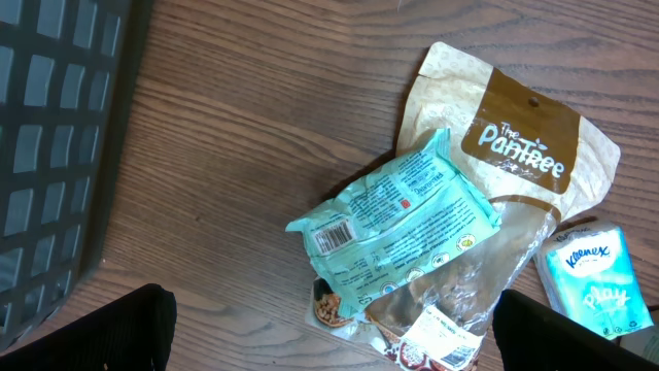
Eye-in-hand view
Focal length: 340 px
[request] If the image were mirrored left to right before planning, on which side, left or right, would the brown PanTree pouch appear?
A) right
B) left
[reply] B
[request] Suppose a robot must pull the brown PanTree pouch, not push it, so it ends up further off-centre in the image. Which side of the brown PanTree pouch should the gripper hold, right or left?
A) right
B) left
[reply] A
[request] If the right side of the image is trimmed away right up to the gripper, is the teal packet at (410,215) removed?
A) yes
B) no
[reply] A
